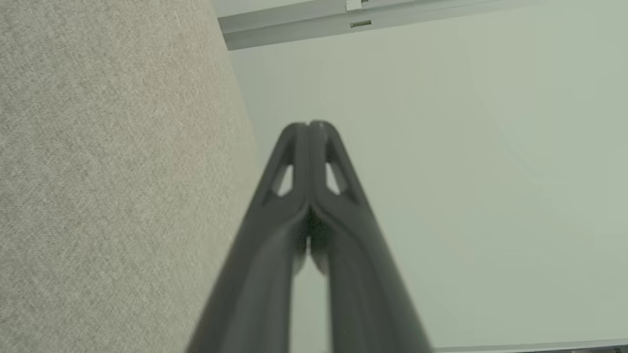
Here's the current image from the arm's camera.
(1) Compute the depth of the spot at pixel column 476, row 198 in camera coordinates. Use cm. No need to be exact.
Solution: About 98 centimetres.
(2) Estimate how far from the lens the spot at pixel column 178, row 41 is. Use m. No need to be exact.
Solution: About 0.32 metres.
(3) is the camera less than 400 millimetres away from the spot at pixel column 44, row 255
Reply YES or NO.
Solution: YES.
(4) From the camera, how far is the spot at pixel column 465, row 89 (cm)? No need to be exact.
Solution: About 83 centimetres.
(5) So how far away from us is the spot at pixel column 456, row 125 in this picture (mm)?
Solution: About 873 millimetres.
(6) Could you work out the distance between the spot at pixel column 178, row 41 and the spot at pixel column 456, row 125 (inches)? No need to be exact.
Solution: About 26 inches.
